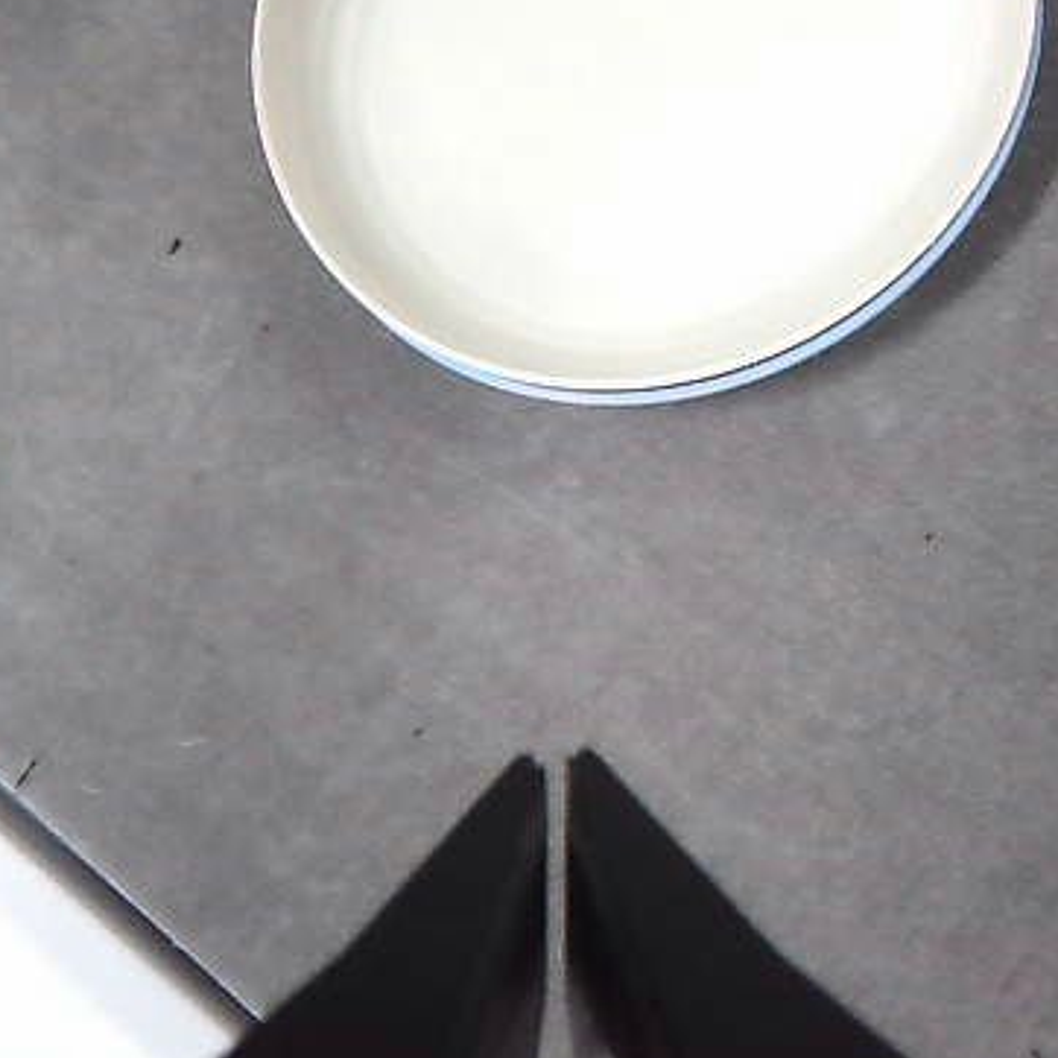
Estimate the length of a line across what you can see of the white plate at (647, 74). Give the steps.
Actual span: about 20.2 cm
Edges: (255, 92), (1027, 92)
Span in pixels = 1027 - 255 = 772 px
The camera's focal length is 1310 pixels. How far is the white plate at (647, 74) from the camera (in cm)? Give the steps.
Distance from the camera = focal length * actual span / span in pixels = 1310 * 20.2 / 772 = 34.3 cm
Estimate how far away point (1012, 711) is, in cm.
30.4
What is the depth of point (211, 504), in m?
0.372
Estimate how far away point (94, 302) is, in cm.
39.9
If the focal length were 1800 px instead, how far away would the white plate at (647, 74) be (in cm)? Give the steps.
Distance from the camera = focal length * actual span / span in pixels = 1800 * 20.2 / 772 = 47.1 cm
